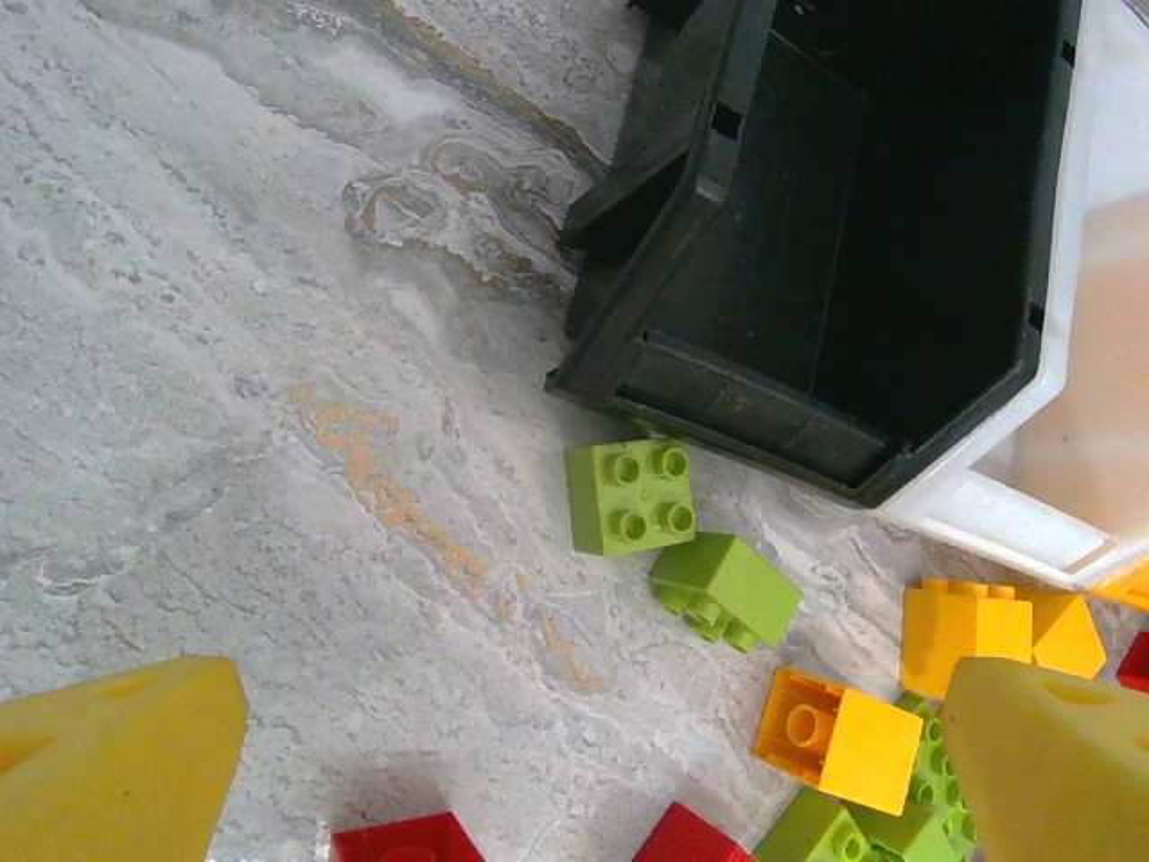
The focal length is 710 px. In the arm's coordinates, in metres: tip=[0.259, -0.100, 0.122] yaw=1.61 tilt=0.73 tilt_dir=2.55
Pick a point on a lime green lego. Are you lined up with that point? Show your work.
Lime green lego: at (629, 489)
Going straight down, the gripper lands at: (402, 607)
Error right in the image ≈ 0.059 m
Error up in the image ≈ 0.033 m
Image right, in the arm's axes = (cos(yaw), sin(yaw)) = (cos(1.61), sin(1.61)) = (-0.039, 0.999)
Image up, in the arm's axes = (-sin(yaw), cos(yaw)) = (-0.999, -0.039)
Move = error right × image right + error up × image up = 0.059 × (-0.039, 0.999) + 0.033 × (-0.999, -0.039) = (-0.035, 0.058) m
New position = tip + move = (0.259, -0.100) + (-0.035, 0.058) = (0.224, -0.042) m
Distance to move = √((-0.035)² + 0.058²) = 0.068 m
Lined up (within 0.02 m)? 0.068 ≥ 0.02, so no
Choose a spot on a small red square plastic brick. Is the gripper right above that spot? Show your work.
Small red square plastic brick: at (404, 835)
Going straight down, the gripper lands at: (402, 607)
Error right in the image ≈ 0.000 m
Error up in the image ≈ -0.054 m
Image right, in the arm's axes = (cos(yaw), sin(yaw)) = (cos(1.61), sin(1.61)) = (-0.039, 0.999)
Image up, in the arm's axes = (-sin(yaw), cos(yaw)) = (-0.999, -0.039)
Move = error right × image right + error up × image up = 0.000 × (-0.039, 0.999) + (-0.054) × (-0.999, -0.039) = (0.054, 0.002) m
New position = tip + move = (0.259, -0.100) + (0.054, 0.002) = (0.313, -0.098) m
Distance to move = √(0.054² + 0.002²) = 0.054 m
Lined up (within 0.02 m)? 0.054 ≥ 0.02, so no
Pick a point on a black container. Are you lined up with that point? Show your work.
Black container: at (815, 234)
Going straight down, the gripper lands at: (402, 607)
Error right in the image ≈ 0.147 m
Error up in the image ≈ 0.129 m
Image right, in the arm's axes = (cos(yaw), sin(yaw)) = (cos(1.61), sin(1.61)) = (-0.039, 0.999)
Image up, in the arm's axes = (-sin(yaw), cos(yaw)) = (-0.999, -0.039)
Move = error right × image right + error up × image up = 0.147 × (-0.039, 0.999) + 0.129 × (-0.999, -0.039) = (-0.135, 0.142) m
New position = tip + move = (0.259, -0.100) + (-0.135, 0.142) = (0.124, 0.042) m
Distance to move = √((-0.135)² + 0.142²) = 0.196 m
Lined up (within 0.02 m)? 0.196 ≥ 0.02, so no
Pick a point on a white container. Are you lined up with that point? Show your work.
White container: at (1070, 471)
Going straight down, the gripper lands at: (402, 607)
Error right in the image ≈ 0.260 m
Error up in the image ≈ 0.043 m
Image right, in the arm's axes = (cos(yaw), sin(yaw)) = (cos(1.61), sin(1.61)) = (-0.039, 0.999)
Image up, in the arm's axes = (-sin(yaw), cos(yaw)) = (-0.999, -0.039)
Move = error right × image right + error up × image up = 0.260 × (-0.039, 0.999) + 0.043 × (-0.999, -0.039) = (-0.053, 0.258) m
New position = tip + move = (0.259, -0.100) + (-0.053, 0.258) = (0.206, 0.158) m
Distance to move = √((-0.053)² + 0.258²) = 0.263 m
Lined up (within 0.02 m)? 0.263 ≥ 0.02, so no
